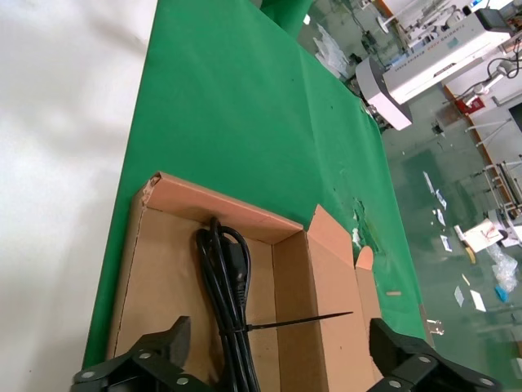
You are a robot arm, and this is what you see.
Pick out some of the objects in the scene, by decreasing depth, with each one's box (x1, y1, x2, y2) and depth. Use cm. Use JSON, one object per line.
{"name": "clear plastic bag", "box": [486, 243, 518, 292], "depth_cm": 385.6}
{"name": "blue plastic object", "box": [495, 285, 509, 303], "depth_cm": 349.5}
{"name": "white paper card", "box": [464, 219, 503, 253], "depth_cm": 322.3}
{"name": "white paper card", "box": [470, 290, 486, 312], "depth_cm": 305.2}
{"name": "clear plastic bag", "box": [313, 24, 348, 78], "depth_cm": 301.1}
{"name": "white paper card", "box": [454, 286, 464, 307], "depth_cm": 279.2}
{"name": "white robot machine", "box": [356, 9, 512, 130], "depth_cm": 269.1}
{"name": "cardboard box", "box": [108, 173, 381, 392], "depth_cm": 34.3}
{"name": "black power cable", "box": [196, 217, 352, 392], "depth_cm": 29.3}

